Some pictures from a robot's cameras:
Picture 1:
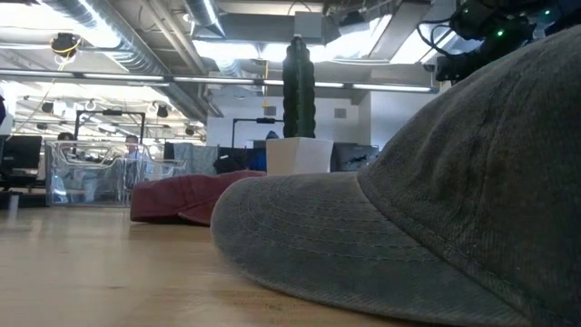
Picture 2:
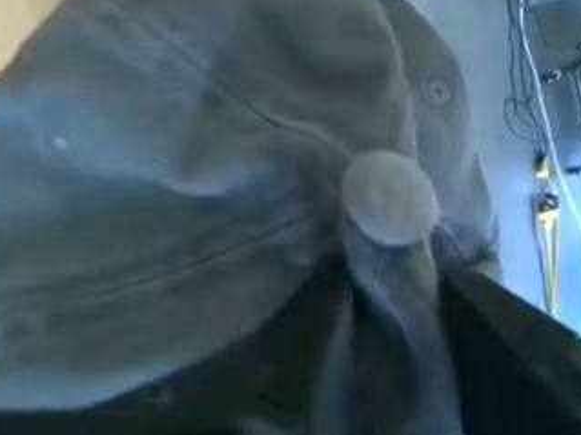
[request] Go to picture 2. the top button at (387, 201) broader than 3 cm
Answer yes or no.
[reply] No.
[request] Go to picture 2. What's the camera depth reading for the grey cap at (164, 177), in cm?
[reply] 11.4
